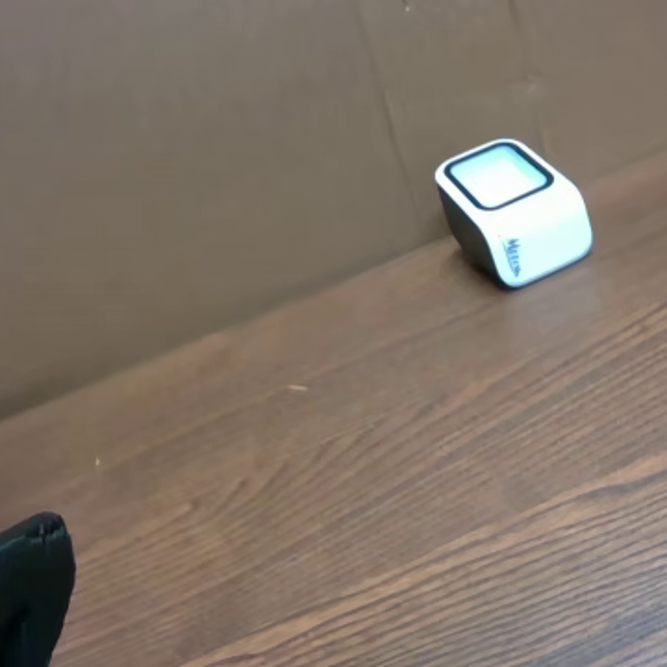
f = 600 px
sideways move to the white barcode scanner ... right 0.108m
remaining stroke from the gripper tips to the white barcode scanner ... 0.403m
